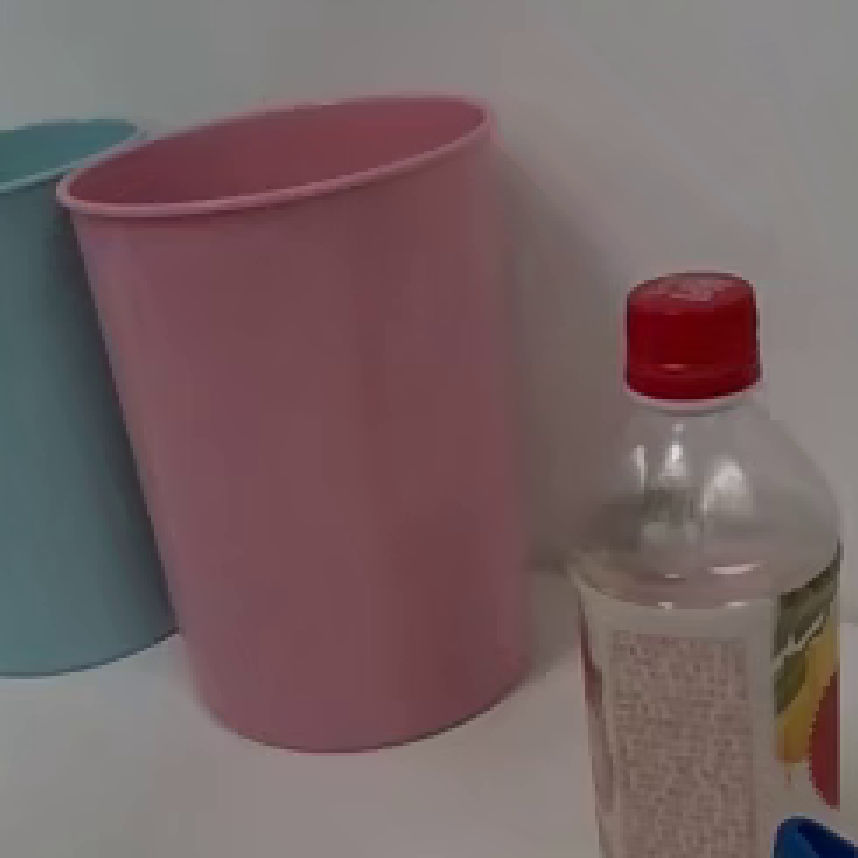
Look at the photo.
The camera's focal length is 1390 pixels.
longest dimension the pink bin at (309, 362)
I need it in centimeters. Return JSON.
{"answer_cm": 26.4}
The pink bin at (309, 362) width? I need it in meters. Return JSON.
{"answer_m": 0.144}
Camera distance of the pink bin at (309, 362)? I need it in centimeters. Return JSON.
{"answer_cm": 46.8}
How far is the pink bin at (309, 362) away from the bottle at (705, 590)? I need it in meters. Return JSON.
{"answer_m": 0.181}
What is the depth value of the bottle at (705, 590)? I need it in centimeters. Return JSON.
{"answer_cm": 32.5}
